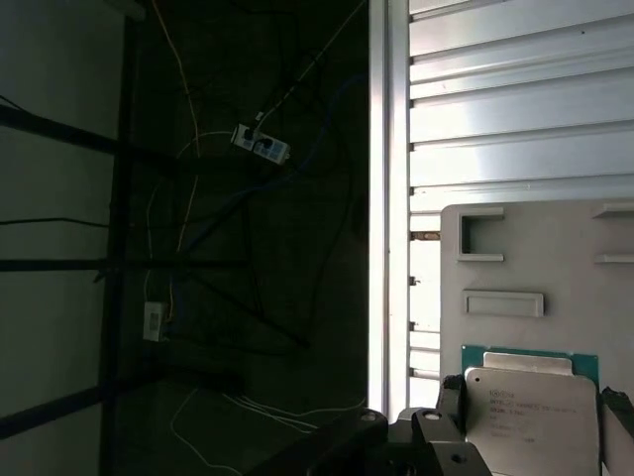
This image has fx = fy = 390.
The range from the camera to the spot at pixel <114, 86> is 65.0 in.
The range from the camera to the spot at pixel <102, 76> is 63.2 in.
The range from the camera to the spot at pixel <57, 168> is 54.6 in.
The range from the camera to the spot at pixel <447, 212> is 12.3 in.
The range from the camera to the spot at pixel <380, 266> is 13.2 in.
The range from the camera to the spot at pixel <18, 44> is 51.6 in.
